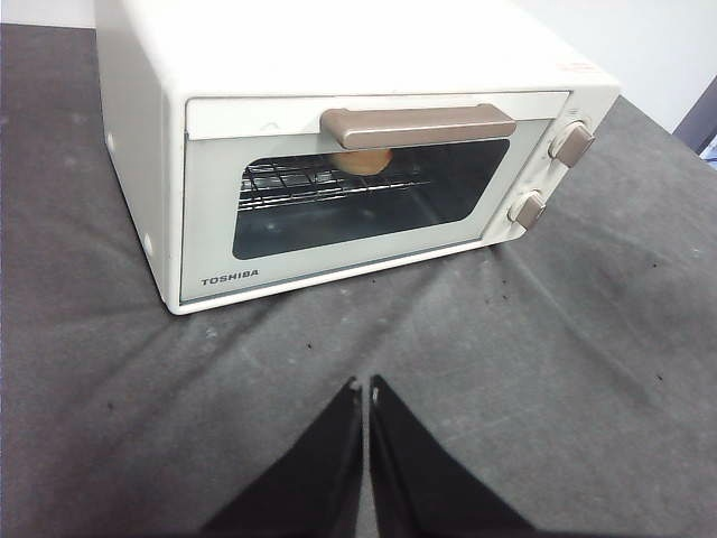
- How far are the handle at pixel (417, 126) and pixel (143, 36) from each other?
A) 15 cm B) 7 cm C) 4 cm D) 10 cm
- A)
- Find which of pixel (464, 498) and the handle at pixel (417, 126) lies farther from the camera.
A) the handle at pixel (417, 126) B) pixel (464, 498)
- A)
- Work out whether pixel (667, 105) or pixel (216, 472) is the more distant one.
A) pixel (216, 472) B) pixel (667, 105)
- B)
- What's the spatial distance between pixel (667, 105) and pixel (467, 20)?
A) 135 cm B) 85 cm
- A)
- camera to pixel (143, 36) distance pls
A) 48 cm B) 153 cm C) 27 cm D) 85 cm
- C)
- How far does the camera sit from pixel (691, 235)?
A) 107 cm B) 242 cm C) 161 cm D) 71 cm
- D)
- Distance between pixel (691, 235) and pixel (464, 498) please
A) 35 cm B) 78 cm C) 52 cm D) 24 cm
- B)
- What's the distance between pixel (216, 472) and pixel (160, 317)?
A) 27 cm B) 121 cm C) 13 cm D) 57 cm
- C)
